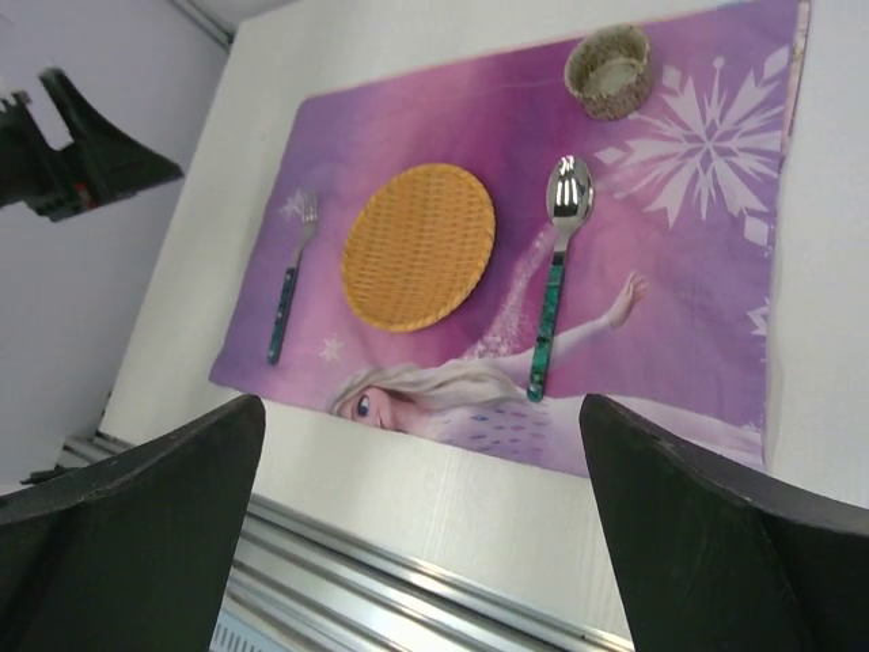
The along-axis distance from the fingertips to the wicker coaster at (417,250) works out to 33.1 cm.
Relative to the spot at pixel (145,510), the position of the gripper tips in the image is higher.
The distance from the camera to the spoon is 45.5 cm.
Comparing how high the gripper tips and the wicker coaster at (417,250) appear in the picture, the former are lower.
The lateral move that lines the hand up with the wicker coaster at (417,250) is 1.2 cm left.
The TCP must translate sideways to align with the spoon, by 12.3 cm right.
